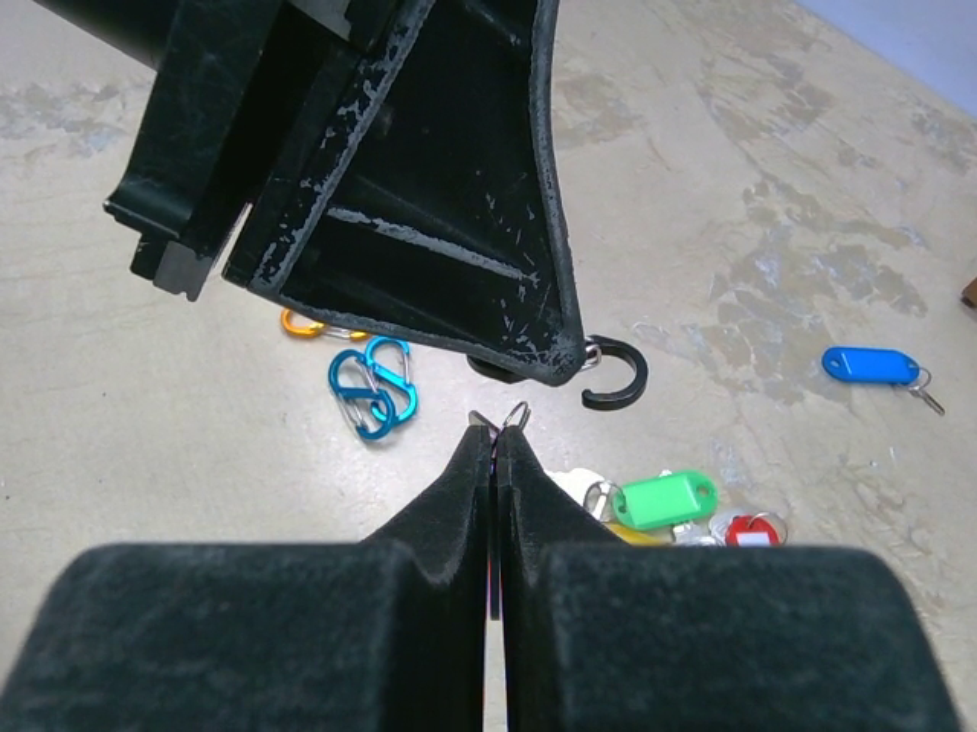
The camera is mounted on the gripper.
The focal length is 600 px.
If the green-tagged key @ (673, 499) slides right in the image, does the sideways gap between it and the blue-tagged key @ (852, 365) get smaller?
yes
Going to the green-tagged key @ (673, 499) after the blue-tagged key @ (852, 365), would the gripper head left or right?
left
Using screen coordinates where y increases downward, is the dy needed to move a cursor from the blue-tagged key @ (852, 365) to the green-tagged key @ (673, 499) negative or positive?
positive
